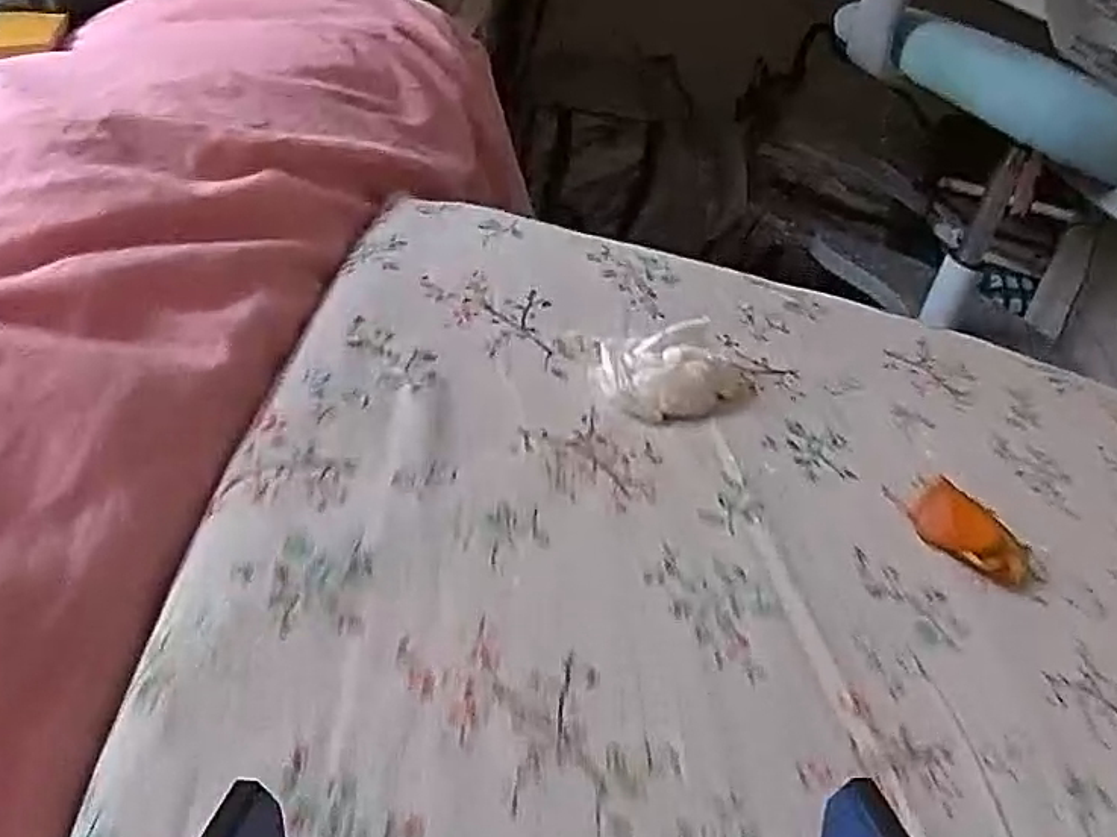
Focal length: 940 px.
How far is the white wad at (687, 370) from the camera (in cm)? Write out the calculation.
True size ≈ 5.6 cm
Endpoints: (601, 390), (736, 360)
Apparent size = √((736 − 601)² + (390 − 360)²) = 138 px
Depth = focal length × true size / apparent size = 940 × 5.6 / 138 = 38.1 cm
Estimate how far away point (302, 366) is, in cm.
32.9
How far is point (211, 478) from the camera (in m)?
0.280
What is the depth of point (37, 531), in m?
0.230
